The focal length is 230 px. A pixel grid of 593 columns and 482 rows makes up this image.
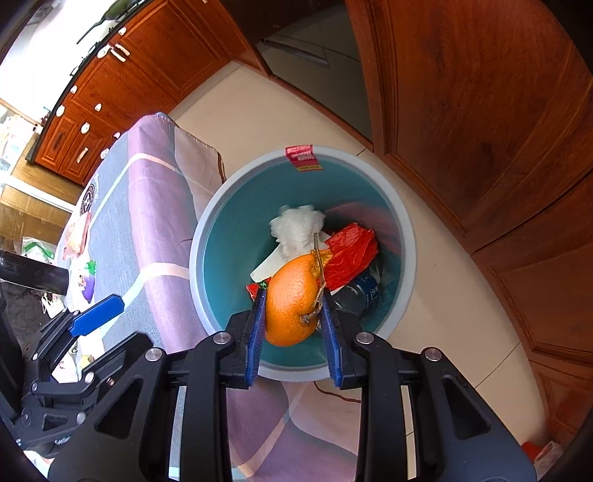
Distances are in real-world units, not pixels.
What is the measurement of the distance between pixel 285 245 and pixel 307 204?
6.7 cm

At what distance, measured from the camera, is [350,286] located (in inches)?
12.26

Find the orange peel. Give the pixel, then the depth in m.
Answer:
(293,300), 0.107 m

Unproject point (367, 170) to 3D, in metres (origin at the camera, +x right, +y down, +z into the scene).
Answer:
(0.069, -0.063, 0.198)

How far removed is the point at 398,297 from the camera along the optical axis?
16.3cm

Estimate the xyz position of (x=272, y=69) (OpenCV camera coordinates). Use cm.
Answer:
(-8.7, -69.5, 74.7)

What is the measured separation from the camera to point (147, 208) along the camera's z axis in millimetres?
237

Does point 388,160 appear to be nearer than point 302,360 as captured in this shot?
No

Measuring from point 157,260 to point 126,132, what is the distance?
1.113 ft

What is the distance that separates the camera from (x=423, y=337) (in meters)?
0.488

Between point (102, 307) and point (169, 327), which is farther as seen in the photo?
point (169, 327)

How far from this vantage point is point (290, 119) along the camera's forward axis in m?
0.809

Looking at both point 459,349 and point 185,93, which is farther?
point 185,93

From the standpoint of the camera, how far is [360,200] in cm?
26.0

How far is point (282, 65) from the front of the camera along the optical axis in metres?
0.618

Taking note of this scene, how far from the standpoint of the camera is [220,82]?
1103 mm

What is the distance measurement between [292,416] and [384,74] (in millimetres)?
523

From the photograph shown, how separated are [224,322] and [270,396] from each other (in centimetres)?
10.0
